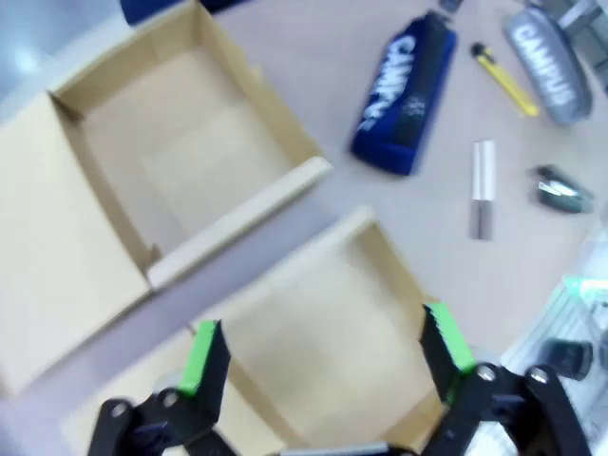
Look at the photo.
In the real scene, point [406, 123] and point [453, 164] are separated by 0.12 metres, point to point.
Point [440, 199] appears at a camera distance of 0.43 metres.
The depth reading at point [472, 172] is 0.44 metres.
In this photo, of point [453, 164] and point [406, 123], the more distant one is point [453, 164].
